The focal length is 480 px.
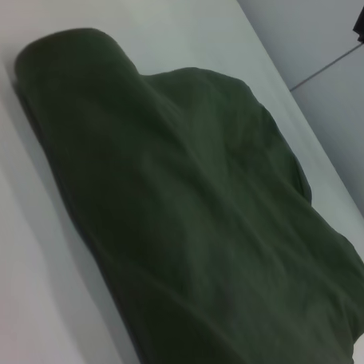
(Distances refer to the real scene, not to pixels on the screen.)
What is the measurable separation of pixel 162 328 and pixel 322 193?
0.488m

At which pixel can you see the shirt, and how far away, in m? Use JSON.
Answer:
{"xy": [198, 224], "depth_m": 0.258}

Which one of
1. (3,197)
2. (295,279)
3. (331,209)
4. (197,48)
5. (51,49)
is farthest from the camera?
(331,209)

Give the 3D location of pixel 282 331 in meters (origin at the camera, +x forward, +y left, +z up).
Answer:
(0.273, -0.056, -0.083)

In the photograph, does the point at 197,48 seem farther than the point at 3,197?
Yes

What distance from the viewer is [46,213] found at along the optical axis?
0.231 m

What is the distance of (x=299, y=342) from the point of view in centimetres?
28.2

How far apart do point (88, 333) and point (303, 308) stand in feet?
0.538

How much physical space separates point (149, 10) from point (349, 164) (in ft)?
1.665

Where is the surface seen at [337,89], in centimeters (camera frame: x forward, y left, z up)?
(83.5, -26.3, 15.7)

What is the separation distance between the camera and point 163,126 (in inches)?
10.27

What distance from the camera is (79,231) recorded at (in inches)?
9.47

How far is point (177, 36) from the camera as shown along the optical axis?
502 mm

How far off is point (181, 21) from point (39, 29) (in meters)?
0.263

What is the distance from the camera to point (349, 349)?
1.147 ft

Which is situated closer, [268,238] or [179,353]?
[179,353]

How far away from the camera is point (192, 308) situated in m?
0.226

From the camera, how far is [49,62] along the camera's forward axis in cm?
25.3
